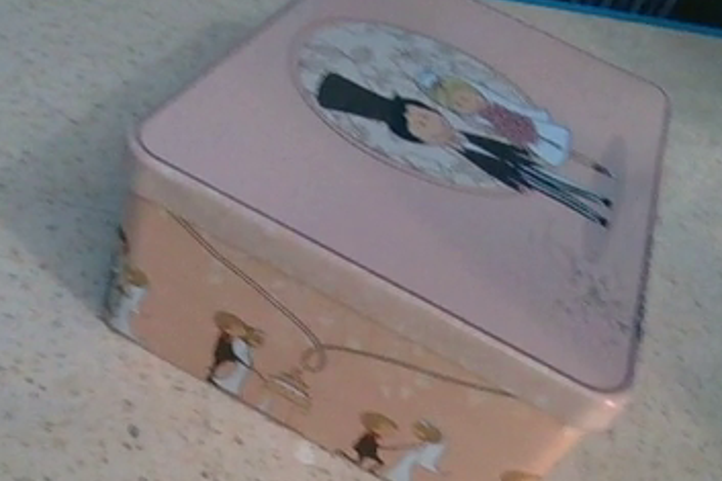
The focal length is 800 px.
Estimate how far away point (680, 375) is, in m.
0.387
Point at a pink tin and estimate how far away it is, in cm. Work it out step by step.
Position in the image: (414, 213)
Endpoints: (176, 96), (639, 349)
Apparent size = √((639 − 176)² + (349 − 96)²) = 528 px
Real size ≈ 17.5 cm
Distance = focal length × real size ÷ apparent size = 800 × 17.5 ÷ 528 = 26.5 cm
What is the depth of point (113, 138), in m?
0.392
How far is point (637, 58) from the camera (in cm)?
65.8
